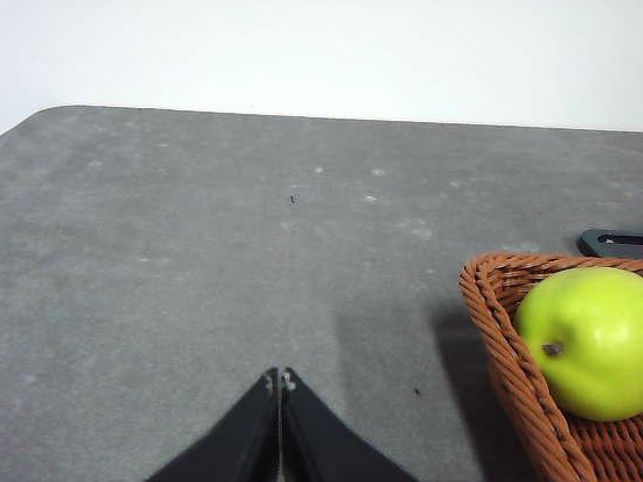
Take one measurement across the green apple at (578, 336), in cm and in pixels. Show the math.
Actual size ≈ 7.0 cm
Edge pixels: (578, 268), (578, 416)
Apparent size = 416 - 268 = 148 px
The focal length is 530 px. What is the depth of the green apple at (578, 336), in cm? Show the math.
Distance = focal length × actual size / apparent size = 530 × 7.0 / 148 = 25.1 cm
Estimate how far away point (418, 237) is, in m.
0.456
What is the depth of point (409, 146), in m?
0.654
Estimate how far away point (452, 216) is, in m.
0.493
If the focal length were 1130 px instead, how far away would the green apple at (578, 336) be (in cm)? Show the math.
Distance = focal length × actual size / apparent size = 1130 × 7.0 / 148 = 53.4 cm
